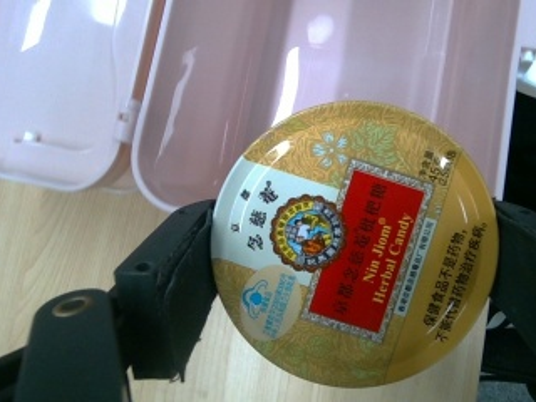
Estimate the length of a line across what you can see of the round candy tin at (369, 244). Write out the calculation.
Actual size ≈ 6.7 cm
Endpoints: (211, 244), (496, 244)
Size in the image = 496 - 211 = 285 px
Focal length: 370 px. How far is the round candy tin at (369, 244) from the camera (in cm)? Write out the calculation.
Depth = focal length × actual size / size in the image = 370 × 6.7 / 285 = 8.7 cm
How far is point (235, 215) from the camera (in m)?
0.085
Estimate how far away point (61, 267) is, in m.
0.292
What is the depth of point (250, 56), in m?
0.293
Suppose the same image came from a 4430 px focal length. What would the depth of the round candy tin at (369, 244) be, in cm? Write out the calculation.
Depth = focal length × actual size / size in the image = 4430 × 6.7 / 285 = 104.1 cm
